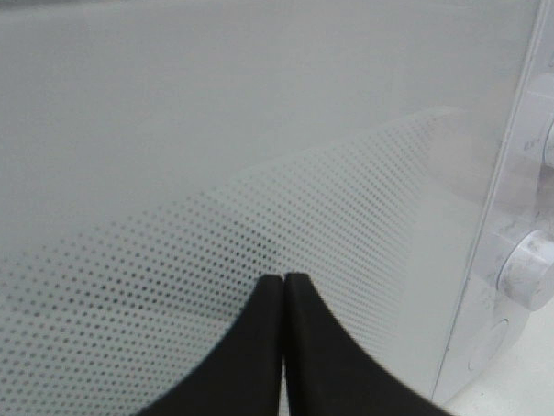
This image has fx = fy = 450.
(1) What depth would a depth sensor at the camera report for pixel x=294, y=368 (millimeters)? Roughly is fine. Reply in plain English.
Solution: The range from the camera to pixel x=294, y=368 is 88 mm.
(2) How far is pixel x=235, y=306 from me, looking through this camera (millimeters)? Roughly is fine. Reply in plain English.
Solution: The z-distance from the camera to pixel x=235, y=306 is 131 mm.
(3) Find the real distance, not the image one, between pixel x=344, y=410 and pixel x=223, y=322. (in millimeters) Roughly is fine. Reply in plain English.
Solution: Pixel x=344, y=410 and pixel x=223, y=322 sit about 72 mm from each other.
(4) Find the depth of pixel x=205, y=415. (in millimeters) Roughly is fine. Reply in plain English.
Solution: The estimated depth of pixel x=205, y=415 from the camera is 62 mm.
